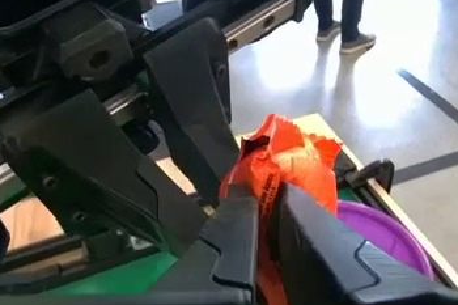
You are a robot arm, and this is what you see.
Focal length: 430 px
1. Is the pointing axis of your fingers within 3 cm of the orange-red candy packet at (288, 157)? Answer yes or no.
Yes.
